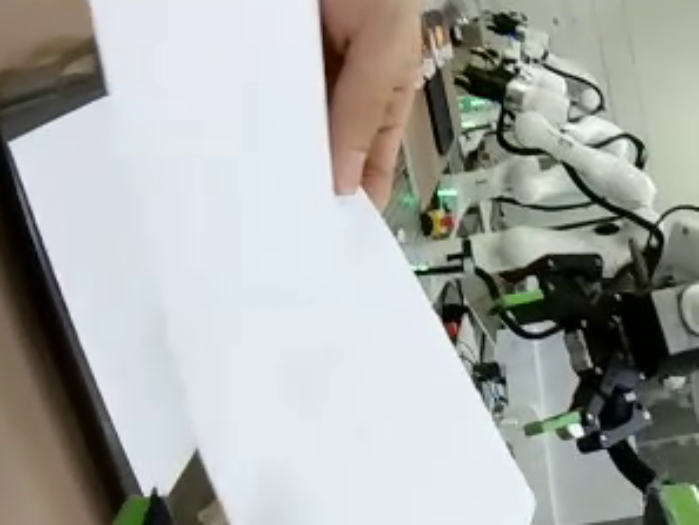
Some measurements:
Work out how far the surface at (443,224) is from the camera's viewpoint. In inches, please.
Answer:
I'd say 103.4 in.
How much farther from the camera is the surface at (631,76) than the surface at (128,283)? In inches, please.
Answer:
The gap is 153.4 in.
How far does the surface at (85,227) lie from the point of view of this shot? In inches, please.
Answer:
Maybe 23.4 in.
Is the surface at (135,215) less than 10 in out from the lens?
Answer:
no
Estimate how far from the lens the surface at (690,359) is. In inches, please.
Answer:
24.4 in or so.
What is the Euclidean distance between the surface at (128,283) and the surface at (690,359)? In inches, please.
Answer:
Around 17.2 in, point to point.
What's the depth of the surface at (533,76) in this frame? In inches, please.
Answer:
It's roughly 84.7 in from the lens.
